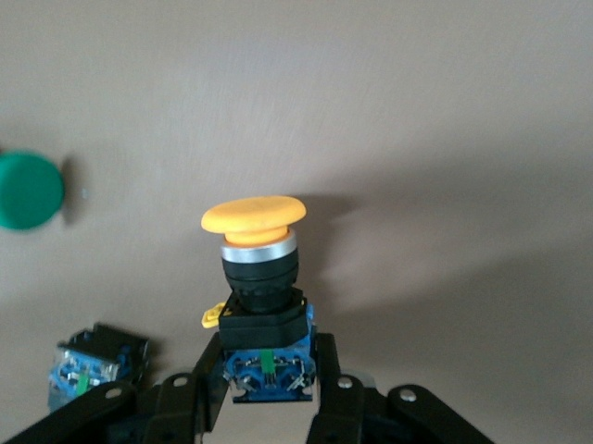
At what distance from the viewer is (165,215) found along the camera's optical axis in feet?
0.61

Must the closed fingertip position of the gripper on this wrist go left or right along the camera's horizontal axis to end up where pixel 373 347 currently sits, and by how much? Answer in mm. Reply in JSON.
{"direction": "right", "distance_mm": 48}

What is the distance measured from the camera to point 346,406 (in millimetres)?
103

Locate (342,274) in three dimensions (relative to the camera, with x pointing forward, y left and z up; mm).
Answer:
(176, -21, -25)

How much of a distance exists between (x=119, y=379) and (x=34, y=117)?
0.14m

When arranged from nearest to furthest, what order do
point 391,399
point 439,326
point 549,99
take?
point 391,399 → point 549,99 → point 439,326

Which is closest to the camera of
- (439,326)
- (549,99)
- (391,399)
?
(391,399)

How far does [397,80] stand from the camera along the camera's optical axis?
157 mm

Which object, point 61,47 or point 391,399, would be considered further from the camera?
point 61,47

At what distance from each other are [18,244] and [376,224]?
0.20 metres

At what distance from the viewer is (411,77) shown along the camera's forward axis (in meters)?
0.16

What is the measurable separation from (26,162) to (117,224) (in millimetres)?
50

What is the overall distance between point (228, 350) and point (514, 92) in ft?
0.52

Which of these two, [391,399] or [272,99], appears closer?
[391,399]

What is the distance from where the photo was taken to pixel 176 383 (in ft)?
0.38

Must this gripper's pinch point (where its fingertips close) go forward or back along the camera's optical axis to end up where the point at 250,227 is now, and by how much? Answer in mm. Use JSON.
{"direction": "back", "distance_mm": 37}

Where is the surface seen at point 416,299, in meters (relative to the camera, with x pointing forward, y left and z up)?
(0.172, -0.057, -0.037)

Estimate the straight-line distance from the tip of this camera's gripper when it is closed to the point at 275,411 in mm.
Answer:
54

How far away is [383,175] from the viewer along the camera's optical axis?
16.5cm

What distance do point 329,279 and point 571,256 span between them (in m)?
0.11

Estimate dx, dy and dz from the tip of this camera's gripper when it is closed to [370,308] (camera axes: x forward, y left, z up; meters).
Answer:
(0.013, -0.046, 0.018)

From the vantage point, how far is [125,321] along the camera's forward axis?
19.9 centimetres

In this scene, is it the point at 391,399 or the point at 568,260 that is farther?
the point at 568,260

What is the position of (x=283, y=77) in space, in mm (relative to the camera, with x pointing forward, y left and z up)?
(164, 7, 67)

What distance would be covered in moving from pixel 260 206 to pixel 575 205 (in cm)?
13.7

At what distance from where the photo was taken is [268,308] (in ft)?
0.43

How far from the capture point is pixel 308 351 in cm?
13.6
